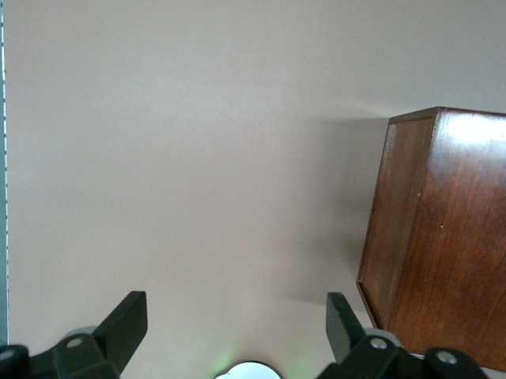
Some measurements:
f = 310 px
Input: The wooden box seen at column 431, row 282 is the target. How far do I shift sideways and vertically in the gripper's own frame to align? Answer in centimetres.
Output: 25.0 cm right, 8.2 cm down.
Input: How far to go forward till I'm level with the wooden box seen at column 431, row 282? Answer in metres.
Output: Approximately 0.246 m.
